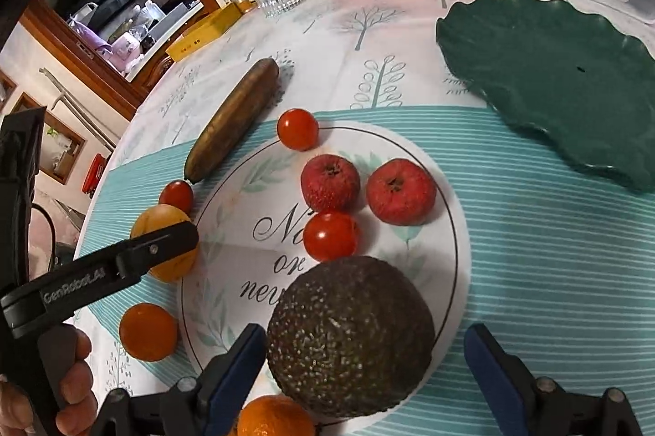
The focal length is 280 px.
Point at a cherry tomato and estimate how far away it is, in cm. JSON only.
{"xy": [330, 233], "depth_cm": 13.0}
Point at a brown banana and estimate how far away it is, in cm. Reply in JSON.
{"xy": [231, 122], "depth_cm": 18.9}
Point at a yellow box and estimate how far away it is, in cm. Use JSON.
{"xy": [196, 42], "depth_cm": 39.5}
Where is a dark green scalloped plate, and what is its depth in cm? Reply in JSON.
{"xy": [552, 67], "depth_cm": 14.2}
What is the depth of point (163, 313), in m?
0.152
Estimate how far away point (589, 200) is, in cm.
11.7
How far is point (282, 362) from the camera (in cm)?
9.0
